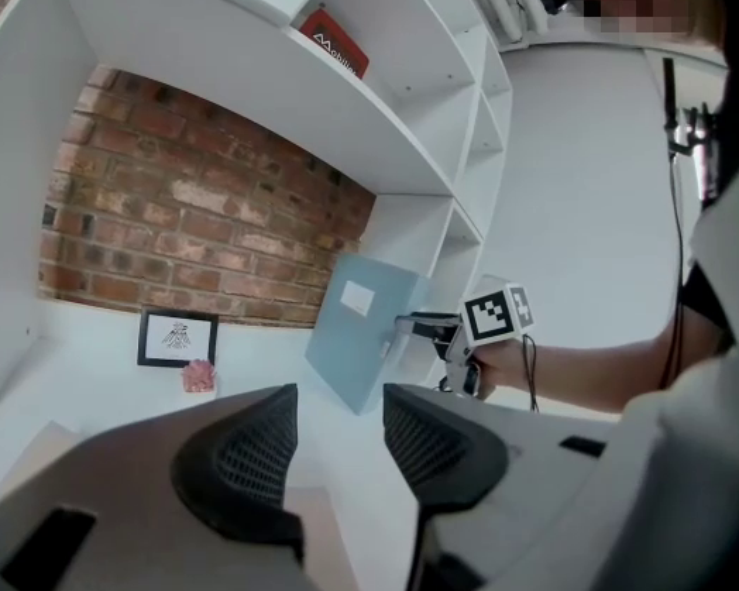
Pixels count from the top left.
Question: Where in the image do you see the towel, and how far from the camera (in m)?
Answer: I can't spot any towel.

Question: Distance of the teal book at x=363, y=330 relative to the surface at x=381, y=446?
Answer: about 0.235m

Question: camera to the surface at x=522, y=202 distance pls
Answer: about 0.841m

